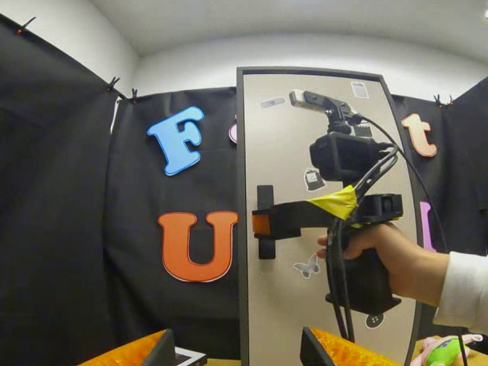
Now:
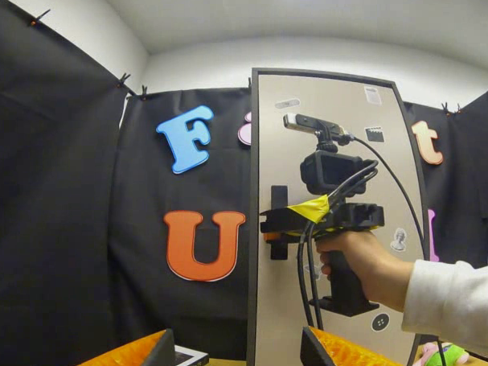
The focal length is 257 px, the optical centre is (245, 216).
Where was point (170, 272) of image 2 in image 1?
[167, 274]
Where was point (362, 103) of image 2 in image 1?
[350, 97]
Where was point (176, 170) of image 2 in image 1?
[168, 172]
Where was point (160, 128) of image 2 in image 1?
[151, 130]
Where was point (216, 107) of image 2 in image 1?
[206, 107]
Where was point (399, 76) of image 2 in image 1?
[388, 69]
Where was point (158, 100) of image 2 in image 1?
[149, 102]
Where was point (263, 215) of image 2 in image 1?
[254, 214]
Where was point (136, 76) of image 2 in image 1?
[126, 79]
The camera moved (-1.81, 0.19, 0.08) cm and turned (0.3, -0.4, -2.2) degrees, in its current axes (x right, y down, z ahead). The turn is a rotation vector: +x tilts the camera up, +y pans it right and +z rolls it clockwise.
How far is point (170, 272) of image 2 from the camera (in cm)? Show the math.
Match in image 1: (167, 274)
Lens distortion: too large to triangulate
Estimated depth ≈ 87.7 cm
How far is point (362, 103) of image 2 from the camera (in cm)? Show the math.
Match in image 1: (350, 97)
Lens distortion: too large to triangulate
Estimated depth ≈ 50.2 cm
